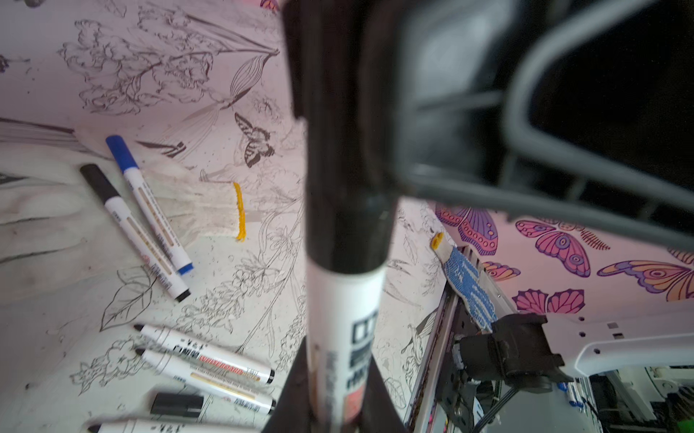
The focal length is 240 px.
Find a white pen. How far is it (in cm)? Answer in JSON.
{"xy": [170, 339], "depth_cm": 20.1}
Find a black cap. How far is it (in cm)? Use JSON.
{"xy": [90, 170], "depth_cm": 21.0}
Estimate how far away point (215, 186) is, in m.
0.284
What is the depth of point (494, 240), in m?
0.628
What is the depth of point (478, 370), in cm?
38.1
